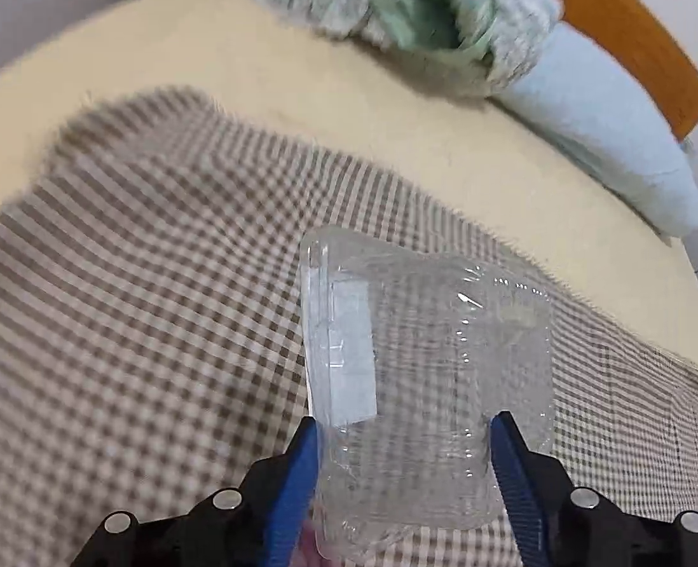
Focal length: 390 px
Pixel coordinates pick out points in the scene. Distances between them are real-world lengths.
Euclidean the spot at pixel column 682, row 342–the spot at pixel column 236, row 505: 37.4 inches
shallower of the spot at pixel column 102, row 342 and the spot at pixel column 625, row 253: the spot at pixel column 102, row 342
nearer the camera, the spot at pixel column 260, row 248 or the spot at pixel column 236, row 505: the spot at pixel column 236, row 505
closer: the spot at pixel column 685, row 230 or the spot at pixel column 682, row 342: the spot at pixel column 682, row 342
the spot at pixel column 185, row 412 distance to camera: 8.2 inches
